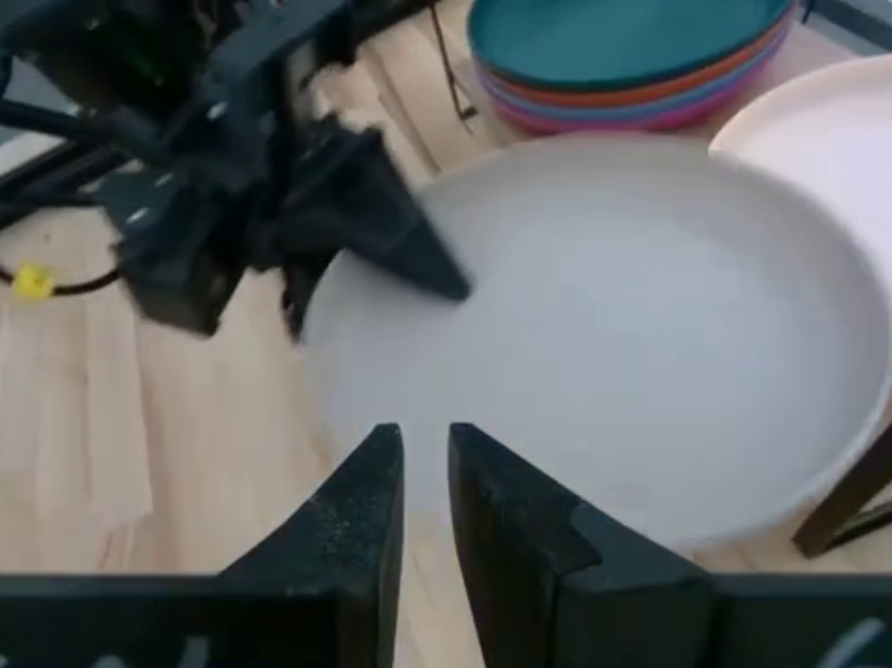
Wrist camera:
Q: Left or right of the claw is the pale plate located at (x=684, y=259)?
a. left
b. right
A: b
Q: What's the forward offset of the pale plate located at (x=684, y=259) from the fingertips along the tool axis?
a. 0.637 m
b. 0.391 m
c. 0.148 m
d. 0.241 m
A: c
